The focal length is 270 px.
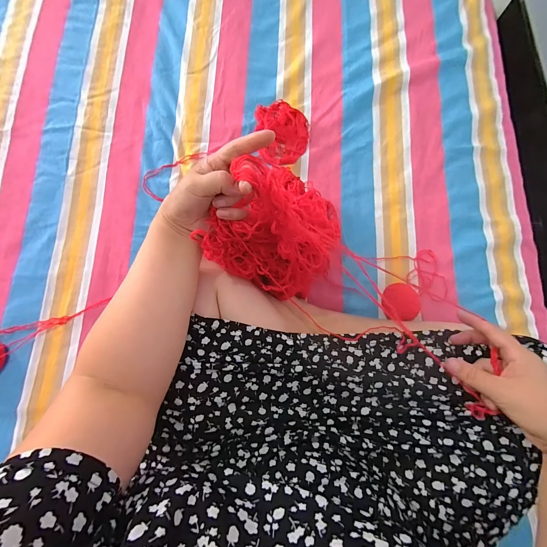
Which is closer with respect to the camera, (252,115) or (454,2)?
(252,115)

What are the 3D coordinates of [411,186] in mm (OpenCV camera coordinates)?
(272, -173, 542)

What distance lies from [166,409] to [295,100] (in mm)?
608

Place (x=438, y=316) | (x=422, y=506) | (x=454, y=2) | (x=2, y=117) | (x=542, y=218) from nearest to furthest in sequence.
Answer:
(x=422, y=506), (x=438, y=316), (x=2, y=117), (x=454, y=2), (x=542, y=218)

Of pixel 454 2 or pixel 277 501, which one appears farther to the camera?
pixel 454 2

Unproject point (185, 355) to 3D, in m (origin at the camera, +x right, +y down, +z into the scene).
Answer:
(-0.105, 0.097, 0.325)

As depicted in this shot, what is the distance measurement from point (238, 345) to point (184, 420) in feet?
0.348

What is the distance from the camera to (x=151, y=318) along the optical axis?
0.290 m

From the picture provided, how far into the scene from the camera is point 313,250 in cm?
38.9

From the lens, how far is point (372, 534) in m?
0.213

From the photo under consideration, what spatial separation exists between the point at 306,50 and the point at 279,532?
799mm

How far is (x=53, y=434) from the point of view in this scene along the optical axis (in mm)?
230

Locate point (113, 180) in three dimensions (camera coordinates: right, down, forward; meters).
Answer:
(-0.314, -0.182, 0.538)

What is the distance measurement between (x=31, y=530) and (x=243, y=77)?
0.708 meters

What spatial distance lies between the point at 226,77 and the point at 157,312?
1.745 ft

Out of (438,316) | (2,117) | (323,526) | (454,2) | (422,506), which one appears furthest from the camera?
(454,2)

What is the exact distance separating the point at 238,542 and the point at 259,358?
0.575 feet

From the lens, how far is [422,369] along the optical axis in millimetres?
366

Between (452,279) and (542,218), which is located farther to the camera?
(542,218)

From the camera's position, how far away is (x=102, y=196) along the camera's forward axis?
0.534m

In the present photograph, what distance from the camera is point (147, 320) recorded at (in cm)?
28.8

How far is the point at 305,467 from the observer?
0.303 m

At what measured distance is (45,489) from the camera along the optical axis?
18.8 cm
